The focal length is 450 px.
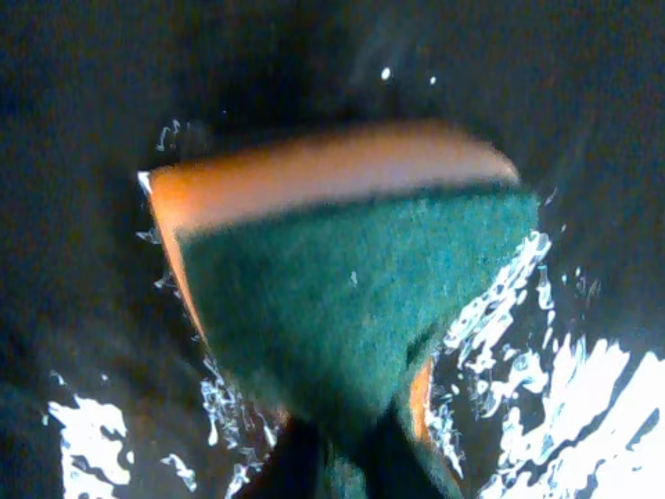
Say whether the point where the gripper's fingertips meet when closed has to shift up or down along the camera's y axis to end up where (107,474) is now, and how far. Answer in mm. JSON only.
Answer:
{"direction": "down", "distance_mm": 22}

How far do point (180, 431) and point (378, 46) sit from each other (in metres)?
0.095

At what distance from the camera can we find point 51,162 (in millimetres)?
85

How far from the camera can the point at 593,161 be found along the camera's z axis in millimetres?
91

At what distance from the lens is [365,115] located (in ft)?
0.280

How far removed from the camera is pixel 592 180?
3.64 inches

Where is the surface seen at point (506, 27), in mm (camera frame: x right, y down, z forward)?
(32, -41, 81)

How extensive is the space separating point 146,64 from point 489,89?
0.063 meters

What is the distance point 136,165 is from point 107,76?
16 mm

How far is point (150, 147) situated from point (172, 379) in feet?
0.168

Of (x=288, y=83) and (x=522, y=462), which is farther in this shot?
(x=522, y=462)

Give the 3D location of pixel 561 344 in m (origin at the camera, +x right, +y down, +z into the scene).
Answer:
(0.055, 0.023, 0.106)

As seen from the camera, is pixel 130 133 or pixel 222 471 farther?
pixel 222 471

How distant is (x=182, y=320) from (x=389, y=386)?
0.046m

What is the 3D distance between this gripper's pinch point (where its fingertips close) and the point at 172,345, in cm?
4.0

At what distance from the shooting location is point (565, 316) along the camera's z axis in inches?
4.07

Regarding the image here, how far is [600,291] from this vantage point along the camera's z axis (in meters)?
0.102

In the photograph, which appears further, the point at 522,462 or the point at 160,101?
the point at 522,462

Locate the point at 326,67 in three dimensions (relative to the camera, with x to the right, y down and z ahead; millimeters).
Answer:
(-1, -33, 82)

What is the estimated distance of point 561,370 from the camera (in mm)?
108

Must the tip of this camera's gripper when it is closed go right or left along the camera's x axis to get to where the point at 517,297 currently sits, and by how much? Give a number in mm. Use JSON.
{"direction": "right", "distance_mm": 39}

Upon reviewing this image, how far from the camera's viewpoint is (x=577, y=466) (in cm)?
12.1

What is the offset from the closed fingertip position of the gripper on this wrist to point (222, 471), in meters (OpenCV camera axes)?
(-0.030, 0.022, 0.018)

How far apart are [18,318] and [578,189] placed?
0.397 feet

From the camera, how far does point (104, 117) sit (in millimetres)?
83
